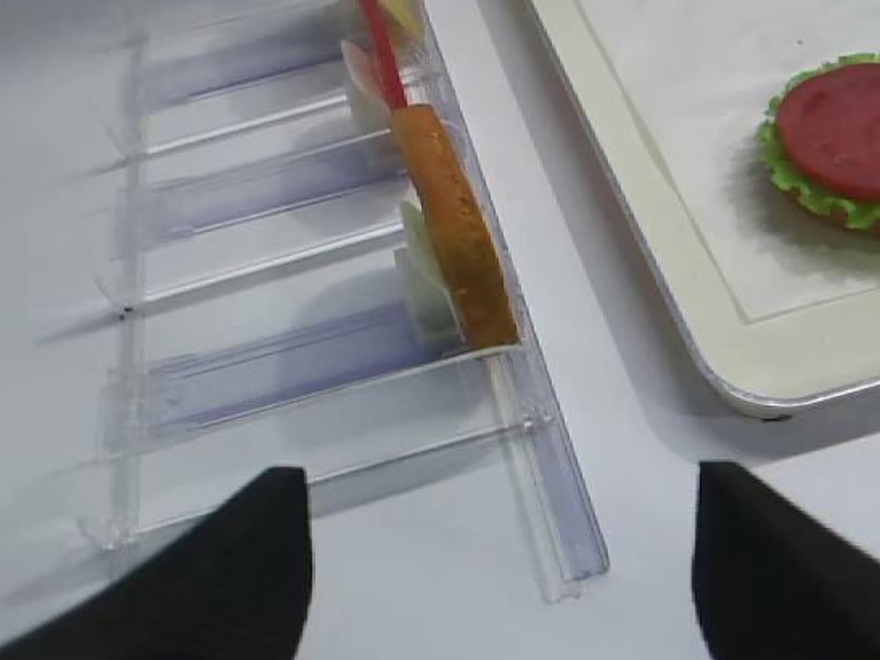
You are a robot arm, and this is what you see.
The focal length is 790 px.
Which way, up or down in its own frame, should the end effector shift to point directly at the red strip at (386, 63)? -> up
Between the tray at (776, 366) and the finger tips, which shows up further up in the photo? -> the tray at (776, 366)
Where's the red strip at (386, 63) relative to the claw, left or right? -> left
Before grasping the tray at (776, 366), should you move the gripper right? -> yes
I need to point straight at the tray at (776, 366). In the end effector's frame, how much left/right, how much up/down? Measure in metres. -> 0.111 m right / 0.055 m down
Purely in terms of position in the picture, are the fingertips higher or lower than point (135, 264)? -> lower
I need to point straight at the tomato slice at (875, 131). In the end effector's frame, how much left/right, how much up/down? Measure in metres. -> 0.161 m right / 0.028 m up
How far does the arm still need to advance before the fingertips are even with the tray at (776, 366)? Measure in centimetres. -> 18.3 cm
